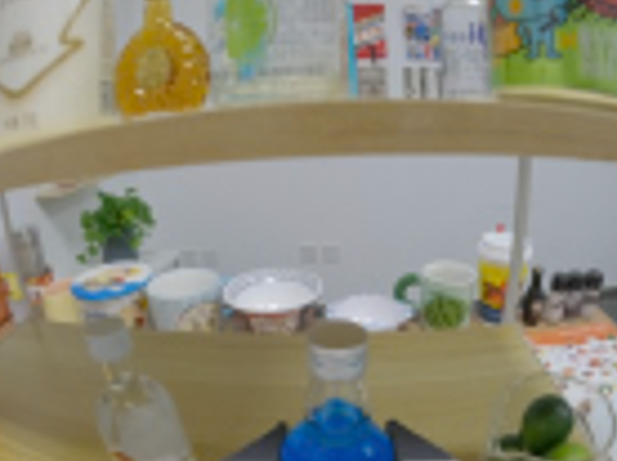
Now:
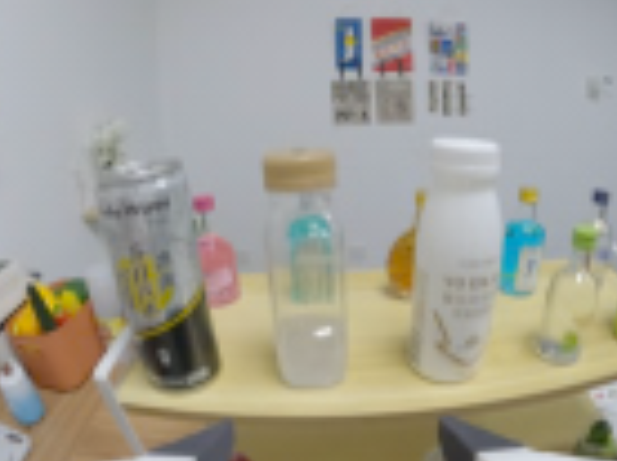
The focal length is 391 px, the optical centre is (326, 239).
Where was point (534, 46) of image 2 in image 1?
hidden
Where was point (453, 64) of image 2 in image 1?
[431, 50]
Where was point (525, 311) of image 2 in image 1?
hidden
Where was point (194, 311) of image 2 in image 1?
out of view
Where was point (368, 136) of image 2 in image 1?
hidden
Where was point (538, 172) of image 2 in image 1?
hidden
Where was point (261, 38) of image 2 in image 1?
hidden
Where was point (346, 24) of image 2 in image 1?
hidden
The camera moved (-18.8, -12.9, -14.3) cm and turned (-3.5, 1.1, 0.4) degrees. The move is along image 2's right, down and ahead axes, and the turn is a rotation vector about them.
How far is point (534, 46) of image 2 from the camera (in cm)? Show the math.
In image 1: hidden, so can't triangulate
Depth ≈ 175.0 cm
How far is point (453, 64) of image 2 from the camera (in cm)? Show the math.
In image 1: (431, 50)
Lens distortion: too large to triangulate
Depth ≈ 181.9 cm
